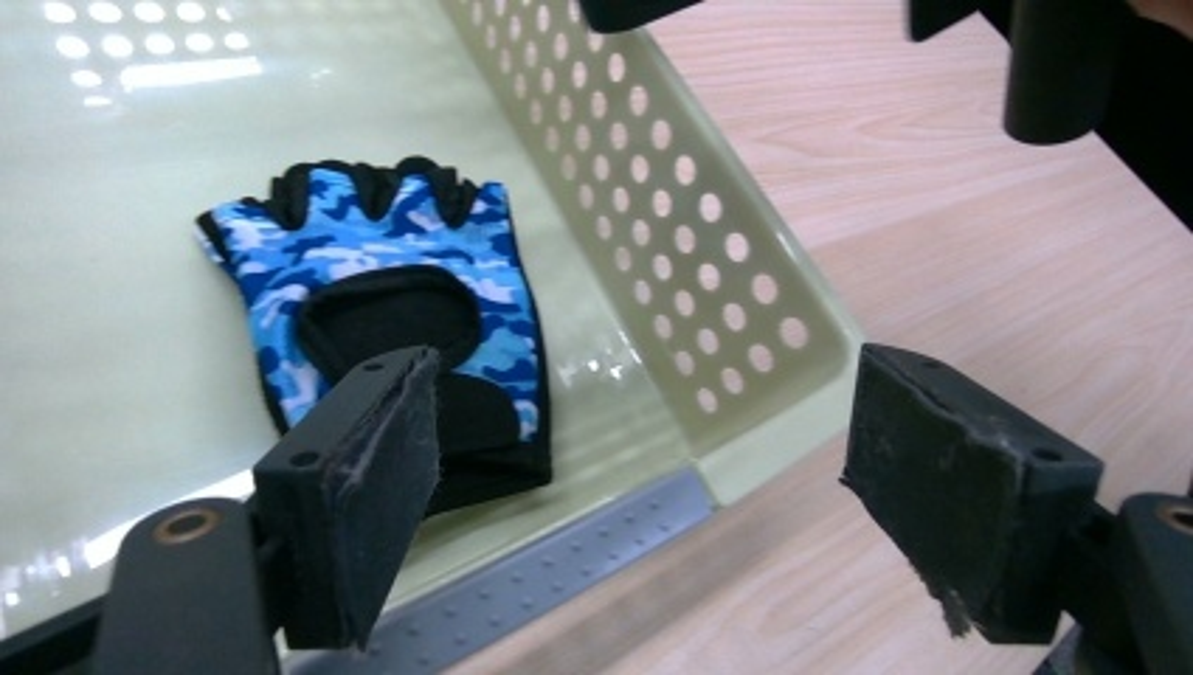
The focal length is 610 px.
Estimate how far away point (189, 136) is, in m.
0.21
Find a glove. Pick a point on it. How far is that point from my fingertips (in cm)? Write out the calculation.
Where the fingertips would meet: at (648, 378), depth ≈ 11.4 cm
Glove: at (369, 260), depth ≈ 18.4 cm
Ahead = object depth - fingertip depth = 18.4 - 11.4 = 7.0 cm
Right of the fingertips ≈ -7.8 cm
Down from the fingertips ≈ -3.1 cm
Distance = √(ahead² + right² + down²) = √(7.0² + (-7.8)² + (-3.1)²) = 10.9 cm
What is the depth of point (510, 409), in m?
0.18
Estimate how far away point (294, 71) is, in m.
0.24
